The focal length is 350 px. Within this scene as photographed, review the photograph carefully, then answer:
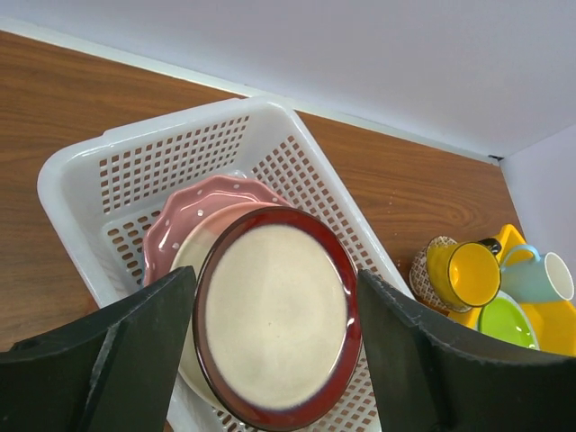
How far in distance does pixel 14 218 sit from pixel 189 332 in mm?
198

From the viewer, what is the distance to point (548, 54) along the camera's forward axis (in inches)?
22.26

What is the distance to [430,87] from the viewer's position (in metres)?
0.608

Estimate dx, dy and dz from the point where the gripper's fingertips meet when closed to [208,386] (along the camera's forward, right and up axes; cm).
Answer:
(13.2, -6.1, -11.0)

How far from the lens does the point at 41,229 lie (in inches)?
12.78

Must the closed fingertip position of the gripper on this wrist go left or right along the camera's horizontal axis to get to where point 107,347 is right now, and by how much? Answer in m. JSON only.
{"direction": "left", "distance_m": 0.034}

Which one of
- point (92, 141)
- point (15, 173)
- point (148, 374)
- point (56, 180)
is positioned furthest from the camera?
point (15, 173)

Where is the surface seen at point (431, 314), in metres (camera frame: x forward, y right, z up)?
(0.095, 0.037, -0.026)

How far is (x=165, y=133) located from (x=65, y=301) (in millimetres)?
177

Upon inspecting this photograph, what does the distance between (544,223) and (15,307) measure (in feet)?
3.264

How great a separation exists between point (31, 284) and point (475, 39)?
63.3cm

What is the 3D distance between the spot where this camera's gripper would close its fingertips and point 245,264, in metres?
0.176

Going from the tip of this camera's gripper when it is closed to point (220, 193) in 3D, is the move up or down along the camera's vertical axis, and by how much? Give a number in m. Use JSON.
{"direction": "up", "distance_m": 0.051}

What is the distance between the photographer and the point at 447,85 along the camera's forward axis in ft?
1.987

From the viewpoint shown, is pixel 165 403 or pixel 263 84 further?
pixel 263 84

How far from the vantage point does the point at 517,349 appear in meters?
0.070

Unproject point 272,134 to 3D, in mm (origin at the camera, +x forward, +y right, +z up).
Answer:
(410, -25, 98)

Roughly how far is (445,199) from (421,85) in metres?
0.223

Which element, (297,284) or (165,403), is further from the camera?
(297,284)

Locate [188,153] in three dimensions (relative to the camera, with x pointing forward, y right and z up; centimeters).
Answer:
(35.9, -10.8, 6.7)

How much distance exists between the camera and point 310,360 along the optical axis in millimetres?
339

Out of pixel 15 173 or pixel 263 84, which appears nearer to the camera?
pixel 15 173

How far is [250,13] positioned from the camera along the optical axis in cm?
43.1

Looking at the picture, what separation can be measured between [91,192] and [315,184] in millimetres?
226

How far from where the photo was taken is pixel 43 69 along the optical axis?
37.8 centimetres

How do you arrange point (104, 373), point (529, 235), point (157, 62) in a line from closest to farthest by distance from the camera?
point (104, 373)
point (157, 62)
point (529, 235)

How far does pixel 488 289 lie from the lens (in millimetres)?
486
